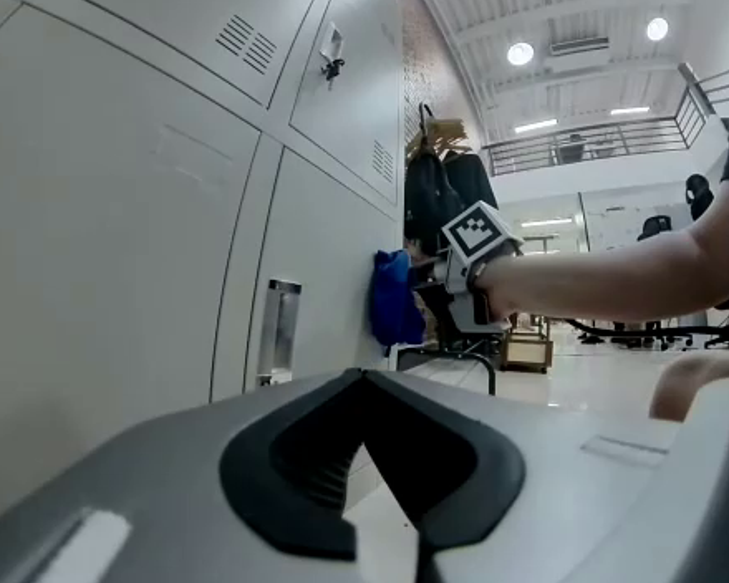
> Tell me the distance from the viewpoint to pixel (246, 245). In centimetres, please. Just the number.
21.2
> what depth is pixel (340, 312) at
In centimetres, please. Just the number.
32.2
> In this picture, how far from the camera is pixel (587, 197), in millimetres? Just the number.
1940
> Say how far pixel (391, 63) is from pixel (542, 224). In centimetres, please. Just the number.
265.7
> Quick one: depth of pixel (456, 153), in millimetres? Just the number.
1158
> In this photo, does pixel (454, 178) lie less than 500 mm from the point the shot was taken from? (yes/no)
no
